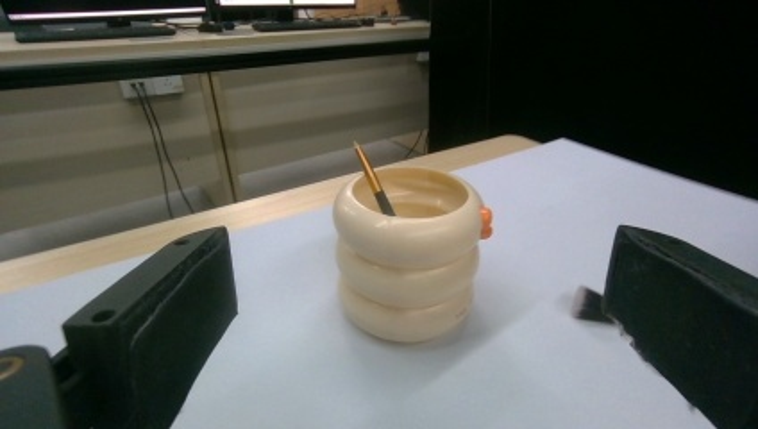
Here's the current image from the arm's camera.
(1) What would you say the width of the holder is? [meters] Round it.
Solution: 0.09 m
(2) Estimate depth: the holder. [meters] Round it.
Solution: 0.23 m
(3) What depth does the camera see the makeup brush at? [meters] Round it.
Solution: 0.29 m
